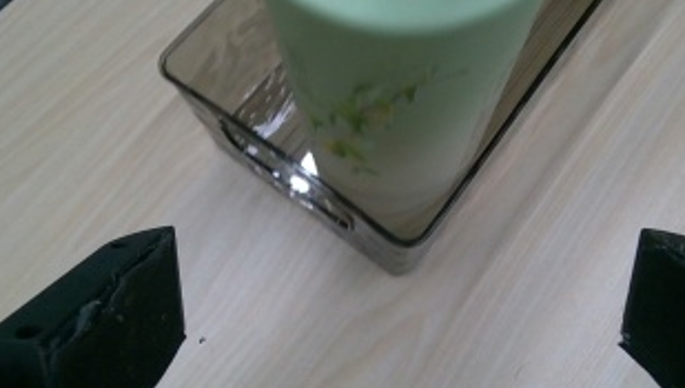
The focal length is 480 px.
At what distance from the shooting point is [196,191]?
300mm

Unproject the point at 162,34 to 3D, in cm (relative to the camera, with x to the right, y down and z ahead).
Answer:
(-12.4, -11.0, 34.3)

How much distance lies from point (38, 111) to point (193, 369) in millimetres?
204

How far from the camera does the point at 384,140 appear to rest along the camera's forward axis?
0.15 meters

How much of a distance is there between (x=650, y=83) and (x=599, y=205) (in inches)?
3.57

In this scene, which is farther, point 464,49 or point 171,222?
point 171,222

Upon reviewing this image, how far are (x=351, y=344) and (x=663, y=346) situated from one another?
0.20m

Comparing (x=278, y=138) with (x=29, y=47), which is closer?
(x=278, y=138)

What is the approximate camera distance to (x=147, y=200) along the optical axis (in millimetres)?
301

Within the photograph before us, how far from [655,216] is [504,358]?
0.12 metres

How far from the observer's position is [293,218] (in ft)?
0.95

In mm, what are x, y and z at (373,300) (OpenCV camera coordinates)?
(18, 60, 268)

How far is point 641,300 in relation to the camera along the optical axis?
3.38 inches

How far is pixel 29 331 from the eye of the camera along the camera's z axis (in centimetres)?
6.1

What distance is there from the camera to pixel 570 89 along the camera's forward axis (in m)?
0.30

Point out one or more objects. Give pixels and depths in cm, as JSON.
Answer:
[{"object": "bottle", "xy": [400, 78], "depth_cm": 12.1}, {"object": "bin", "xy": [222, 111], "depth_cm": 23.2}]

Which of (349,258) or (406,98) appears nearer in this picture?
(406,98)

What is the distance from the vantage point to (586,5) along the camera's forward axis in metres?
0.32
